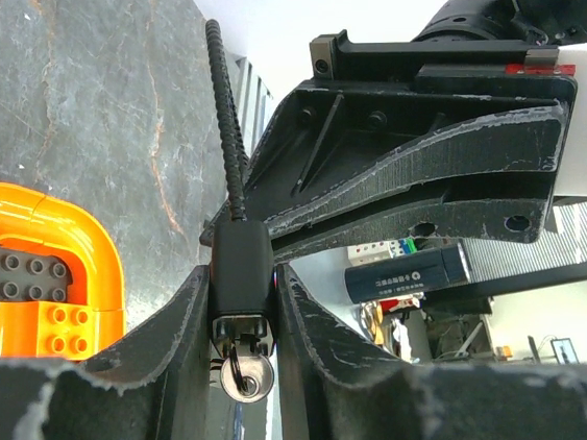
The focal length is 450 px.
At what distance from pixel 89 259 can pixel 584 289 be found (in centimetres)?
571.0

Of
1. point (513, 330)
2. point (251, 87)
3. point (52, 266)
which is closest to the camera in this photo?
point (52, 266)

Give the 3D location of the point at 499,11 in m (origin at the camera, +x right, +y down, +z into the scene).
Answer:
(0.098, -0.099, 0.223)

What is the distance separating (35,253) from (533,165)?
25.8cm

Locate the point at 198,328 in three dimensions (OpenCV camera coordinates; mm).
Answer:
(-22, 25, 100)

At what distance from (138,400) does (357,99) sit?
15.2cm

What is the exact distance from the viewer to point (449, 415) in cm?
3.3

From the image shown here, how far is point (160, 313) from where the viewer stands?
3.91 inches

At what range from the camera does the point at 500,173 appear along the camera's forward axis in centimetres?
16.9

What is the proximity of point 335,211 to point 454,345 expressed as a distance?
6.32 metres

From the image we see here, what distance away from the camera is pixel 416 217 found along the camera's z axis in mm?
172

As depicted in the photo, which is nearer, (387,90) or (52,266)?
(387,90)

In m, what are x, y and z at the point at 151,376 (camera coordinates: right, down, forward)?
(-0.020, 0.022, 0.061)

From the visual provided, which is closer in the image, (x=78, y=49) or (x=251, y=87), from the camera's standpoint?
(x=78, y=49)

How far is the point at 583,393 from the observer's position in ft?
0.11

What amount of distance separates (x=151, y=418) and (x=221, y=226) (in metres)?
0.08

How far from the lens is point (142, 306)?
1.143 feet

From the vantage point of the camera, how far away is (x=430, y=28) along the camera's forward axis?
217 mm

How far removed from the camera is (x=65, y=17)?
1.149 ft

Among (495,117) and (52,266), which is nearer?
(495,117)

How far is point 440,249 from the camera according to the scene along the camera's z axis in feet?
2.59

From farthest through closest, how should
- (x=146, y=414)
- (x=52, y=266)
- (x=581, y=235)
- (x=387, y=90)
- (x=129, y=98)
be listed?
(x=581, y=235), (x=129, y=98), (x=52, y=266), (x=387, y=90), (x=146, y=414)

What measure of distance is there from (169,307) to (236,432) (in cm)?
36.0
